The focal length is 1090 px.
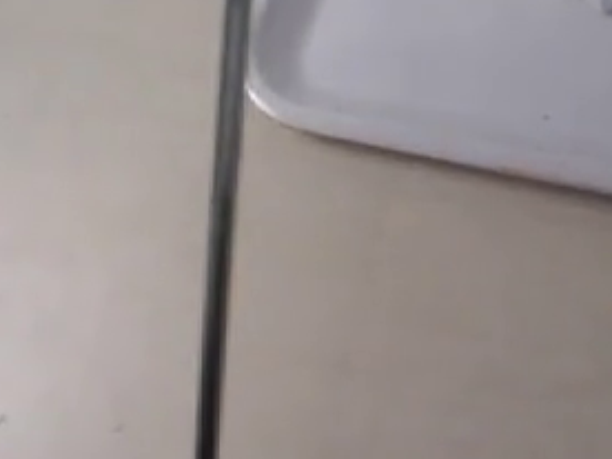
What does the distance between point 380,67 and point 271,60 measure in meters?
0.033

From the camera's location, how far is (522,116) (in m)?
0.311

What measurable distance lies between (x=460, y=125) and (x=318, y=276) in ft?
0.190

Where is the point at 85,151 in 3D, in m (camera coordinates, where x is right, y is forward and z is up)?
(-0.072, 0.353, 0.025)

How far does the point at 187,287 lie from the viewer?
32.2cm

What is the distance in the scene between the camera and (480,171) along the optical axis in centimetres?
31.0

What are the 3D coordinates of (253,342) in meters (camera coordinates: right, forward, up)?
(-0.015, 0.309, -0.032)

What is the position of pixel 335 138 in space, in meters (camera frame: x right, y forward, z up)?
(0.009, 0.327, 0.027)

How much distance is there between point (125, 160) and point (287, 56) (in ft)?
0.198

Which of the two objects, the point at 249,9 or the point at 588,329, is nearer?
the point at 588,329

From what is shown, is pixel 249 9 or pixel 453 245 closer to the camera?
pixel 453 245

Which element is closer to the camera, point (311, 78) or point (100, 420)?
point (100, 420)

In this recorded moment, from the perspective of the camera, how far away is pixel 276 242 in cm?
31.9

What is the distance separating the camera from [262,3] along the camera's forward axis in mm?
345

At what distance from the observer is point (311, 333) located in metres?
0.305

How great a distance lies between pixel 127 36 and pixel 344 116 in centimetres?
8.9

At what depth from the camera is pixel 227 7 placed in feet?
1.154

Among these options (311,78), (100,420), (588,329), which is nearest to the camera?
(588,329)

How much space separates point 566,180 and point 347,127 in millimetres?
64

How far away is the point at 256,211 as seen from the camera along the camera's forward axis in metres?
0.325

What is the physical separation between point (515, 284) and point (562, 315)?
15 millimetres

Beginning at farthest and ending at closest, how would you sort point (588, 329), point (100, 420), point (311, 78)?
1. point (311, 78)
2. point (100, 420)
3. point (588, 329)

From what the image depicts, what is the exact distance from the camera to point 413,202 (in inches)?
12.30
